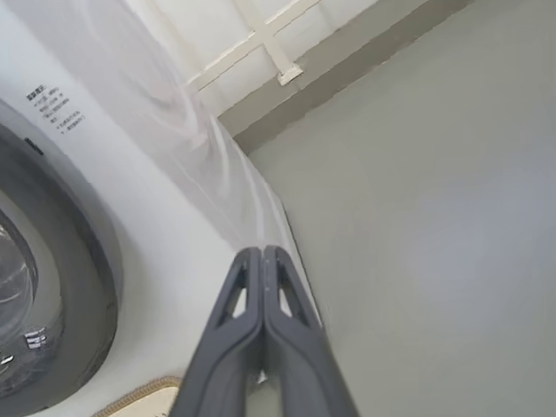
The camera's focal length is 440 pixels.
[INFO] deeper of the surface at (119, 33) and the surface at (57, 321): The surface at (119, 33)
[INFO] camera range to the surface at (504, 366): 0.476 m
[INFO] camera-nearest of the surface at (311, 190) and the surface at (301, 129): The surface at (311, 190)
[INFO] the surface at (25, 345) camera distance: 0.475 m
